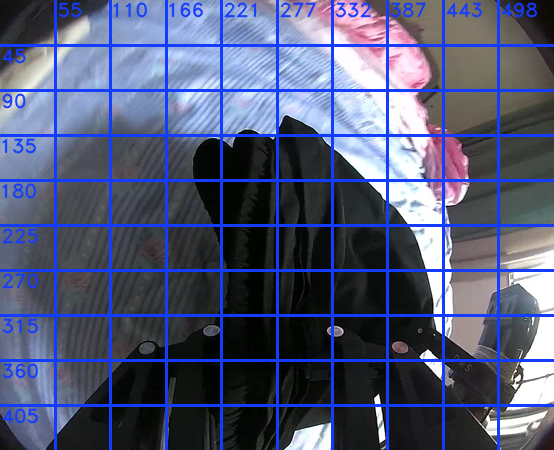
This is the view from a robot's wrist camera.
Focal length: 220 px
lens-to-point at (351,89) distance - 13.8 inches
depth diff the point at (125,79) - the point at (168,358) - 3.0 inches
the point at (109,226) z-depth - 4.9 inches
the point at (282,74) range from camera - 10.3 inches
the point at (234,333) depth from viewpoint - 3.2 inches
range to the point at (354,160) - 12.0 inches
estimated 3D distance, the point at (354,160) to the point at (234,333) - 11.7 inches
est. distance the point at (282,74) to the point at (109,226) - 11.6 inches
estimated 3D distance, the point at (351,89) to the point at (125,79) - 15.1 inches
